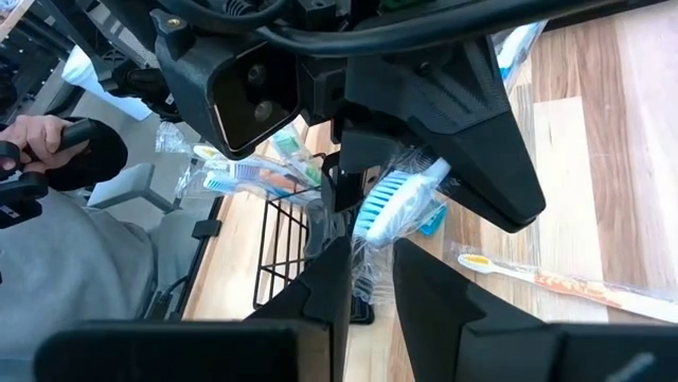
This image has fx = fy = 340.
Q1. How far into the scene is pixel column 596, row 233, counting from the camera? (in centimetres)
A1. 29.2 centimetres

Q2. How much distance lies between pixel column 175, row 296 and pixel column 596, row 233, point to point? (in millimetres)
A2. 524 millimetres

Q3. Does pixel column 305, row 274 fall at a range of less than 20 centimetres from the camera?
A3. yes

